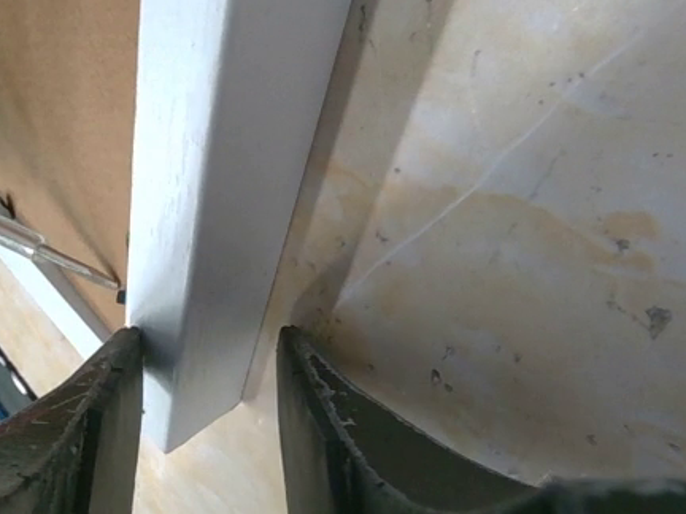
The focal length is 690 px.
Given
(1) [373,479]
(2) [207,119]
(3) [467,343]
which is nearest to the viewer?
(1) [373,479]

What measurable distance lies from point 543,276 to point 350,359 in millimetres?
50

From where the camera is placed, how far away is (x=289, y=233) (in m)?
0.136

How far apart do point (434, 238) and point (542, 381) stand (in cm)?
2.7

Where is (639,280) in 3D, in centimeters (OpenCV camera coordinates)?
(3.6, 0.3, 9.3)

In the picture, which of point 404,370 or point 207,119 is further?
point 404,370

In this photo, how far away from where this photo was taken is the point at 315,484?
89 mm

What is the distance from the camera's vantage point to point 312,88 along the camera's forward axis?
0.108 meters

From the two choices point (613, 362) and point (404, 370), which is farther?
point (404, 370)

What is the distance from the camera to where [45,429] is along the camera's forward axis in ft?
0.277

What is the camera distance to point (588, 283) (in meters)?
0.098

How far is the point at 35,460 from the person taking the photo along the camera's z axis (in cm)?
7.4

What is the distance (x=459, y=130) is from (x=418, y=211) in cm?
1.6

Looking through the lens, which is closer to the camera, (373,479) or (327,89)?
(373,479)

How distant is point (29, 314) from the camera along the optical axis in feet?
0.922

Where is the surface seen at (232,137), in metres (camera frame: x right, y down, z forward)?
(-0.017, -0.018, 0.100)

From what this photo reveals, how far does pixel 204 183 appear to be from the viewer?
0.336ft

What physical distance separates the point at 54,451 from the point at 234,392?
91 mm

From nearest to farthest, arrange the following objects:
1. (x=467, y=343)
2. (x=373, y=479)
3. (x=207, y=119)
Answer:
(x=373, y=479) < (x=207, y=119) < (x=467, y=343)

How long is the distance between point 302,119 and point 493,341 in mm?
47

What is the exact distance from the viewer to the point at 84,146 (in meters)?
0.162

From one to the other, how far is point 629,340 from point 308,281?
0.198 ft

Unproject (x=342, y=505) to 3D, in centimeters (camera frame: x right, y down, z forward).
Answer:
(0.0, 2.6, 7.2)
